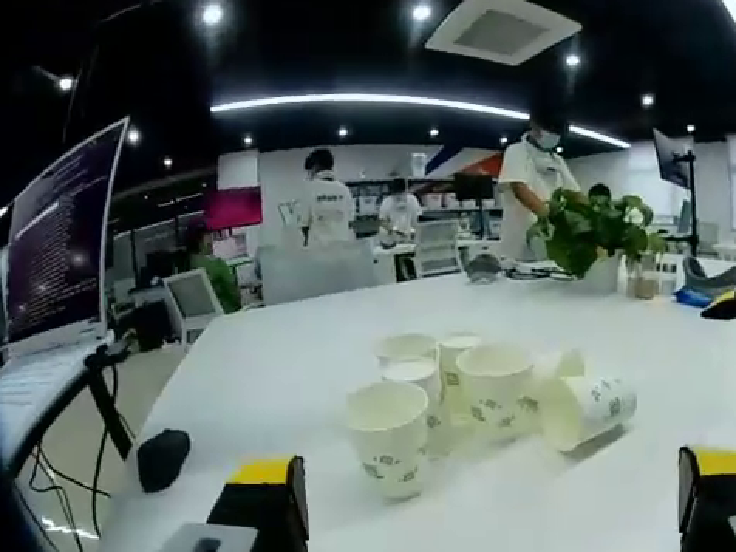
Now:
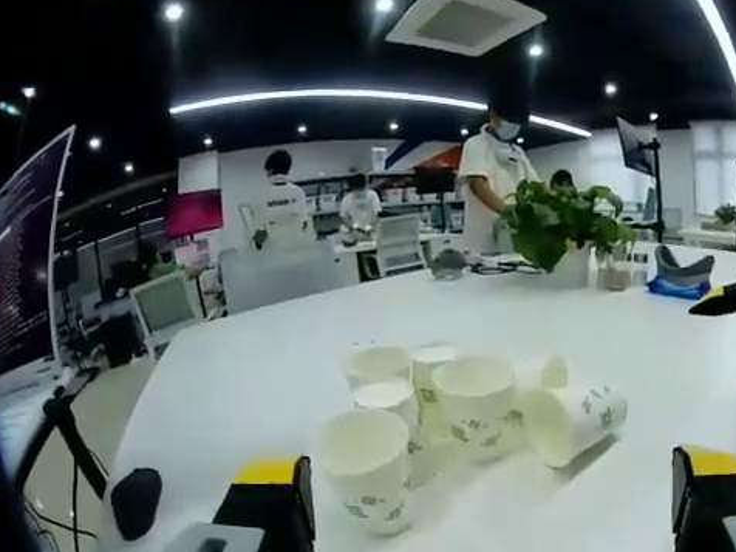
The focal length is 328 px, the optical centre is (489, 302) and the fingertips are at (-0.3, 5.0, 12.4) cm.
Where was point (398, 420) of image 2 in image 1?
[420, 391]
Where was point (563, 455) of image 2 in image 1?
[572, 440]
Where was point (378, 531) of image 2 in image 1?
[391, 494]
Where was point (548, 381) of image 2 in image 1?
[563, 370]
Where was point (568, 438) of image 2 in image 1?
[577, 424]
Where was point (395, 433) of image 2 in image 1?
[416, 401]
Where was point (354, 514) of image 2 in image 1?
[371, 475]
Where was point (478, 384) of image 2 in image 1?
[498, 365]
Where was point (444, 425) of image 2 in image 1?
[464, 406]
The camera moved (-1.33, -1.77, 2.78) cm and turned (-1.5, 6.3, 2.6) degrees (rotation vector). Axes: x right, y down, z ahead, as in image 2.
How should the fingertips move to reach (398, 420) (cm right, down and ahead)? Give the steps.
In image 1: (420, 391)
Lens distortion: too large to triangulate
Depth ≈ 22.2 cm
Right of the camera ≈ -6.7 cm
Down from the camera ≈ 8.6 cm
From the fingertips = (right, down, depth) - fingertips = (-6.7, 8.6, 22.2) - (-0.3, 5.0, 12.4) = (-6.4, 3.6, 9.8) cm
Is that point where the fingertips would close? no
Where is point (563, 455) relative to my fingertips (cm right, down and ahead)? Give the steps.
In image 1: (572, 440)
Lens distortion: too large to triangulate
Depth ≈ 25.6 cm
Right of the camera ≈ 6.4 cm
Down from the camera ≈ 13.2 cm
From the fingertips = (right, down, depth) - fingertips = (6.4, 13.2, 25.6) - (-0.3, 5.0, 12.4) = (6.7, 8.2, 13.2) cm
Is that point where the fingertips would close? no
